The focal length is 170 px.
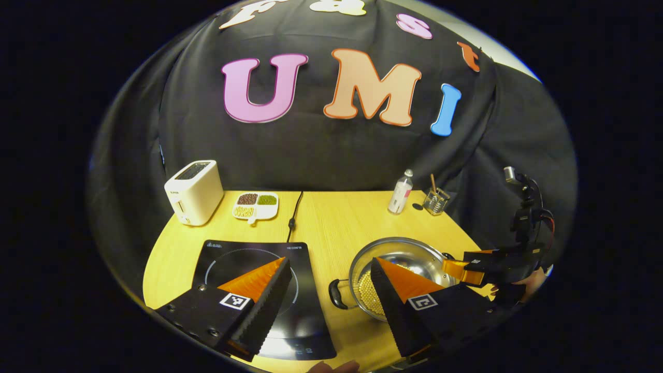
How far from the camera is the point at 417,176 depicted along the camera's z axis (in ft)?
2.287

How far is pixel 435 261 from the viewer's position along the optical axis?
0.307 m

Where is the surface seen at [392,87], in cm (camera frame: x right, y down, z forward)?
(21.5, -40.7, 45.2)

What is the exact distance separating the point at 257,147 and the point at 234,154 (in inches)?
4.07

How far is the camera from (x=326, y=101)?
47.9 centimetres

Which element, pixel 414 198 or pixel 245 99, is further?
pixel 414 198

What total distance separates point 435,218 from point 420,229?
142 millimetres

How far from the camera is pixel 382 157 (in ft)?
2.060

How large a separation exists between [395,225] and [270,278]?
0.531 metres

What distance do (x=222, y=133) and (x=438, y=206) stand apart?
0.930m

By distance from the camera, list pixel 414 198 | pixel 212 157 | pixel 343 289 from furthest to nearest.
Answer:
pixel 414 198, pixel 212 157, pixel 343 289

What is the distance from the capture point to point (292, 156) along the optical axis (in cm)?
58.8

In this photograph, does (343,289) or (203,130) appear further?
(203,130)

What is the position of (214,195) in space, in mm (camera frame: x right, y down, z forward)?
(-410, 24, 472)

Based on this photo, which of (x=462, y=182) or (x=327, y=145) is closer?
(x=327, y=145)

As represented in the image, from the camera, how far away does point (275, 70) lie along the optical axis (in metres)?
0.390

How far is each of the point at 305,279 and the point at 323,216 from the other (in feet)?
0.935

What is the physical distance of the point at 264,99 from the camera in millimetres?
450

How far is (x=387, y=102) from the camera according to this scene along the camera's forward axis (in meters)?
0.488

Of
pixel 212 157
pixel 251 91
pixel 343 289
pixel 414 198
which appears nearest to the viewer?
pixel 343 289

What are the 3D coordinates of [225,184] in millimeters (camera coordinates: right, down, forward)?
(-466, -24, 618)

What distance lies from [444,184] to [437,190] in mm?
190

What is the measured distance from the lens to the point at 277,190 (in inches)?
26.22
